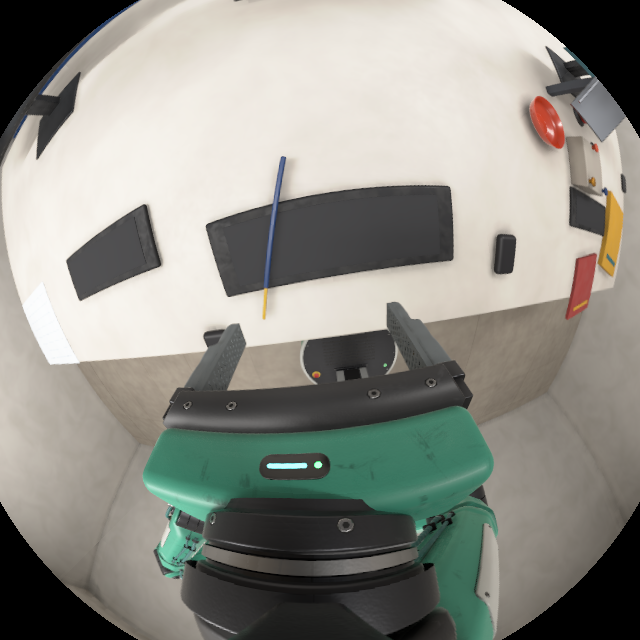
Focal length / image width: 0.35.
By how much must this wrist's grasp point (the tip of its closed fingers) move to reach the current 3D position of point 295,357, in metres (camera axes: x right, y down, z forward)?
(-0.171, 0.266, 1.409)

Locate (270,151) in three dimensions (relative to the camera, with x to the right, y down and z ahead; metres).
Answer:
(-0.106, -0.361, 0.371)

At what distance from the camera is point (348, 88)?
294mm

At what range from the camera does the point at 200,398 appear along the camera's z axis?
0.076 metres

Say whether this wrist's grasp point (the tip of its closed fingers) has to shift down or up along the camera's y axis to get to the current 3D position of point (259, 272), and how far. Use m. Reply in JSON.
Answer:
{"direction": "up", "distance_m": 0.111}

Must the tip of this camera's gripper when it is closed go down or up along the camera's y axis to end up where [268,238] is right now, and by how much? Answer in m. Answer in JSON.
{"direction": "up", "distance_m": 0.176}

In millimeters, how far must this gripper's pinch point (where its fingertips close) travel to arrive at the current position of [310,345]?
1044

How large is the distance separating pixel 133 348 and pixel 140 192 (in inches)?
21.36

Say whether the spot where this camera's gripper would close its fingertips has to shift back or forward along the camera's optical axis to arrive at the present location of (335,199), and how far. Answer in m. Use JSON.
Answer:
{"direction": "forward", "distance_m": 0.249}

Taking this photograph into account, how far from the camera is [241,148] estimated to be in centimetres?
36.2

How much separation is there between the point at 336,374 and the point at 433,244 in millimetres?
978

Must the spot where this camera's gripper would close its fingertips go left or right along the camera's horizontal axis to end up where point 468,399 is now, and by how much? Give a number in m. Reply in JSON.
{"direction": "right", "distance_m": 0.066}

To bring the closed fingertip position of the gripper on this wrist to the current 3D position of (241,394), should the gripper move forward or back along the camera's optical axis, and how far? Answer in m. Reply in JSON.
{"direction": "back", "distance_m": 0.088}

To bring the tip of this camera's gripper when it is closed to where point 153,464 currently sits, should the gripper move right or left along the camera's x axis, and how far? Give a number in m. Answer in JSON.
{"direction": "left", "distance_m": 0.049}

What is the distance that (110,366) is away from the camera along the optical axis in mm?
1664

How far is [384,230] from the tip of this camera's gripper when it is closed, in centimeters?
37.1

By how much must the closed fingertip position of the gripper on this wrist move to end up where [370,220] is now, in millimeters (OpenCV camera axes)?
(113, -215, 267)

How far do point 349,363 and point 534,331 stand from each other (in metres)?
2.093

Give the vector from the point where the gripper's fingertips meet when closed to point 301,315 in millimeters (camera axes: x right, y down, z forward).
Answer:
(-42, -15, 396)

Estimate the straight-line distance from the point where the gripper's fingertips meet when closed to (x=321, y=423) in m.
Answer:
0.107
